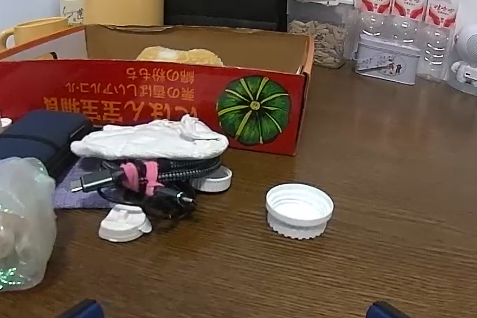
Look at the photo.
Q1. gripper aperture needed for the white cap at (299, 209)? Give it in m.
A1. That'd be about 0.040 m.

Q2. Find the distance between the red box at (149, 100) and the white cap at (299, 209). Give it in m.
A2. They're about 0.167 m apart.

